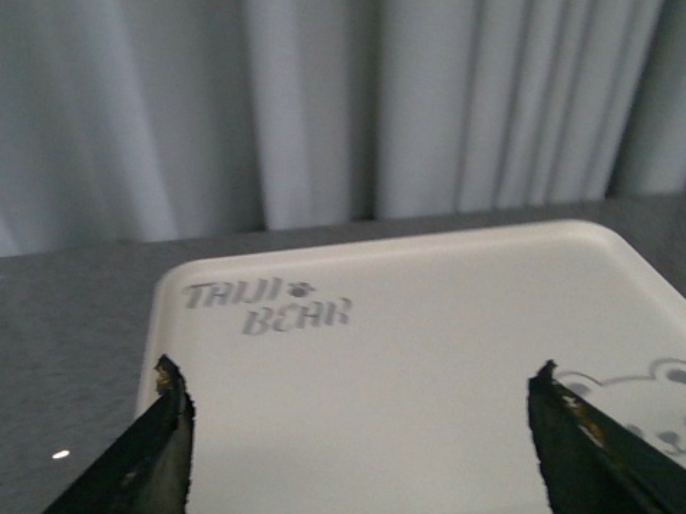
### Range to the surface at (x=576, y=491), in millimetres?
86 mm

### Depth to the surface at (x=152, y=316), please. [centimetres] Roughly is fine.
43 cm

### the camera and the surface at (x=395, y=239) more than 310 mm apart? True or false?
true

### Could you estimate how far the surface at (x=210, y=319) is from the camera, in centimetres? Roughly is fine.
43 cm

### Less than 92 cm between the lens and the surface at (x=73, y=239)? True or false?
true

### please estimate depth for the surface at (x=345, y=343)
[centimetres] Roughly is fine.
41 cm

